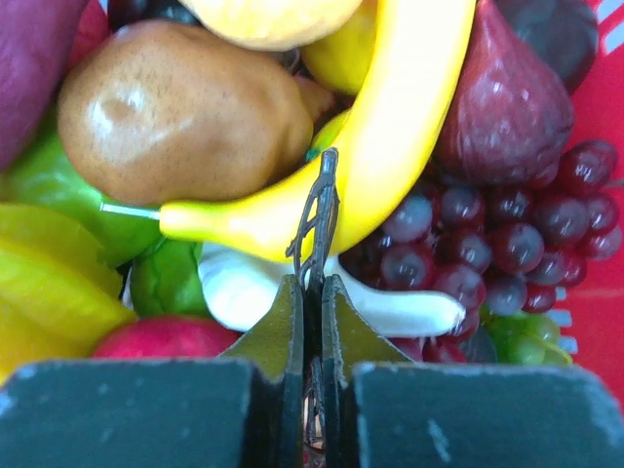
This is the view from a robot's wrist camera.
quick check: the spot at pixel x=215, y=333 or the spot at pixel x=51, y=82 closer to cam? Tell me briefly.
Answer:
The spot at pixel x=51, y=82.
quick check: the spot at pixel x=593, y=284 or the spot at pixel x=381, y=76 closer to cam? Tell me briefly.
Answer:
The spot at pixel x=381, y=76.
quick check: the spot at pixel x=35, y=339 or the spot at pixel x=421, y=214 closer to cam? Tell me briefly.
Answer:
The spot at pixel x=35, y=339.
how far the spot at pixel x=35, y=339 from the spot at pixel x=533, y=221
Report lengths in mm. Tell me briefly.
Answer:
Looks like 186 millimetres.
